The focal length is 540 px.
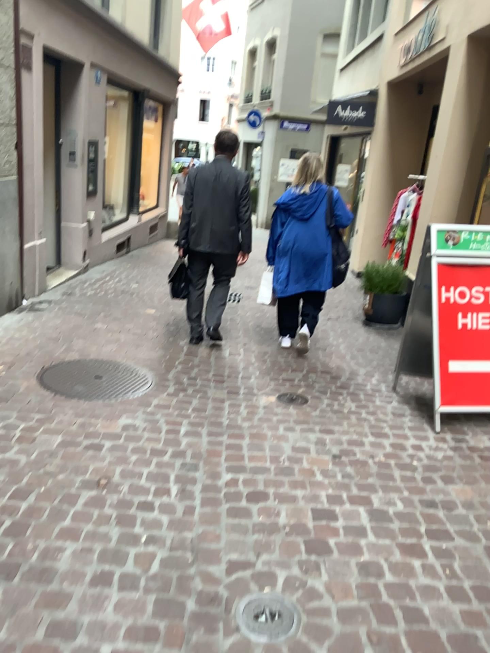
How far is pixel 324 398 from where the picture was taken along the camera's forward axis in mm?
3477

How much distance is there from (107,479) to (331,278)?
2543 millimetres

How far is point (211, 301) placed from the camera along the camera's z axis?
14.2 ft

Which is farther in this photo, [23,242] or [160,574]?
[23,242]

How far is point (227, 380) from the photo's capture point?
12.0 feet

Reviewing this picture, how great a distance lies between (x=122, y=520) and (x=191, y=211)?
8.45 ft

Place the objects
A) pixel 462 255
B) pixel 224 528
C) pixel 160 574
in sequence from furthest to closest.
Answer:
pixel 462 255 → pixel 224 528 → pixel 160 574

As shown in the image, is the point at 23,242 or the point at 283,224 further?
the point at 23,242

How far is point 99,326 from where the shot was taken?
4.49 meters

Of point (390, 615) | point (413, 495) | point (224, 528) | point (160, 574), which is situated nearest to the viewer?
point (390, 615)

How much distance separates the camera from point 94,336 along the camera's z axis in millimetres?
4223

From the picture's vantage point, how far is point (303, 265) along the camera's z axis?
4258mm

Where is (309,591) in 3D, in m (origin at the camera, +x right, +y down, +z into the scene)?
(0.22, 0.91, 1.79)

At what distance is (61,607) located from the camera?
64.5 inches

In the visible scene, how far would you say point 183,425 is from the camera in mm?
2916

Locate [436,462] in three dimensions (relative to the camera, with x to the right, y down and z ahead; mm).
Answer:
(971, 719, 2721)

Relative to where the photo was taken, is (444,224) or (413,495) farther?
(444,224)

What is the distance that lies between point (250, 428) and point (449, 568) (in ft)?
4.18

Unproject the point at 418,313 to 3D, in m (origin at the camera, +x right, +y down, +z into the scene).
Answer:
(1.15, -0.04, 3.56)

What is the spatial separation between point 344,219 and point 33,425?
8.90 feet

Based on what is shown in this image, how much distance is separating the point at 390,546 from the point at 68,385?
208 cm

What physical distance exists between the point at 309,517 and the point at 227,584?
19.5 inches

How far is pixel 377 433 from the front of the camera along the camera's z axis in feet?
9.84
